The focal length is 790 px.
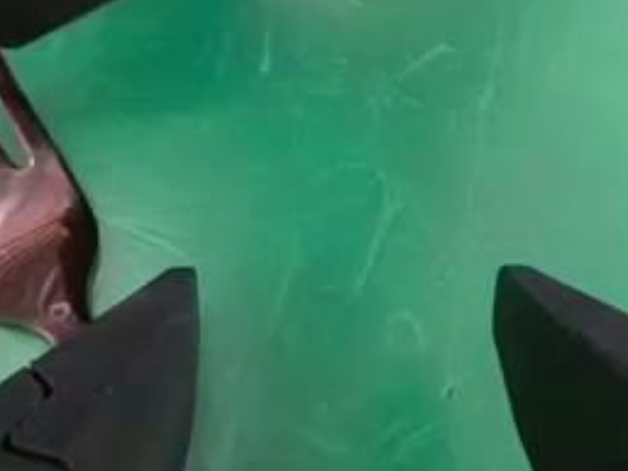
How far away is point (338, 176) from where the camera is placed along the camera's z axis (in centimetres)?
13.7

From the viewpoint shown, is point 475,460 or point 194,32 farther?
point 194,32

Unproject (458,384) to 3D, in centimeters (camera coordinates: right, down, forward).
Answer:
(2.2, 2.3, 12.7)

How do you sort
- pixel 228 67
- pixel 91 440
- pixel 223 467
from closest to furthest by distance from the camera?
pixel 91 440 → pixel 223 467 → pixel 228 67

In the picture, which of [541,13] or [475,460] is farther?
[541,13]

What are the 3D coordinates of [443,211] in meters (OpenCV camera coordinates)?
(0.022, -0.004, 0.138)

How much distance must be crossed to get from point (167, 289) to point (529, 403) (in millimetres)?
46

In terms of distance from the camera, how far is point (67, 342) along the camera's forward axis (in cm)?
8.1

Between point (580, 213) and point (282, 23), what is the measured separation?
65mm

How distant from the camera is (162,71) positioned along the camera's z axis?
13.9cm

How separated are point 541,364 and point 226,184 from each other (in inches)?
2.40

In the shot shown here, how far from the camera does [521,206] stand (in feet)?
0.46

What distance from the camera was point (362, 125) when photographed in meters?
0.14

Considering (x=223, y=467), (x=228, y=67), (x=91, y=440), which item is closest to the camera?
(x=91, y=440)

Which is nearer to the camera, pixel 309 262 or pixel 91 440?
pixel 91 440

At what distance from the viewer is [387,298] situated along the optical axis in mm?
130

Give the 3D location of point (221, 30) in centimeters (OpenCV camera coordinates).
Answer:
(-1.7, -3.8, 14.5)

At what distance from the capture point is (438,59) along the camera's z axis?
0.496 ft

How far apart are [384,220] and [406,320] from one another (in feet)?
0.06

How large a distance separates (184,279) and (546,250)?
67 millimetres

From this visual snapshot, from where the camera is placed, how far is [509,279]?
0.348 feet

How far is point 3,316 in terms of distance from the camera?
0.383 ft

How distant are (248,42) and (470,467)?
0.268 feet
